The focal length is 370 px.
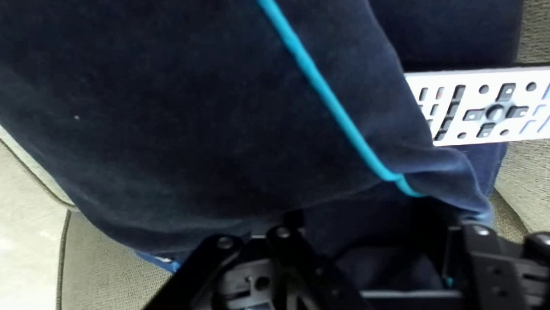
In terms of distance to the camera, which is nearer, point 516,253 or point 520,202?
point 516,253

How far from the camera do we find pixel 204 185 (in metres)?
0.144

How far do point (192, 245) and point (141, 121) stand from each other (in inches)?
2.62

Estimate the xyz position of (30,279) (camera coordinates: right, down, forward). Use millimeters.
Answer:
(-845, 430, 1329)

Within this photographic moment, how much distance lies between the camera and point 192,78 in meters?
0.118

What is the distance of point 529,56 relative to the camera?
25.1 centimetres

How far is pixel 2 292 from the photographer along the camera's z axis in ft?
4.444

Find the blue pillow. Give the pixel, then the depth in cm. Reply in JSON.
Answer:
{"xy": [194, 113], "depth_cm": 12.6}

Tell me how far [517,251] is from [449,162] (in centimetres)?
3.5

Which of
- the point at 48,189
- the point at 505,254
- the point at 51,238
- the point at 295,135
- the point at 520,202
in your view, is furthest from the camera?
the point at 51,238

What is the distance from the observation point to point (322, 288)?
8.8 cm

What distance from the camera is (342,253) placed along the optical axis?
157 millimetres

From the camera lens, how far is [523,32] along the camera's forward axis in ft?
0.810

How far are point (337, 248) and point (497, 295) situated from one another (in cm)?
7.7

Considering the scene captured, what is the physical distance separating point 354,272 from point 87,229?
52.2cm

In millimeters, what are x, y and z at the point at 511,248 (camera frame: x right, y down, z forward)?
(78, 31, 119)

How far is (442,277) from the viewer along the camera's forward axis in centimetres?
13.4

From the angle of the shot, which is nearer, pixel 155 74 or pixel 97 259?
pixel 155 74
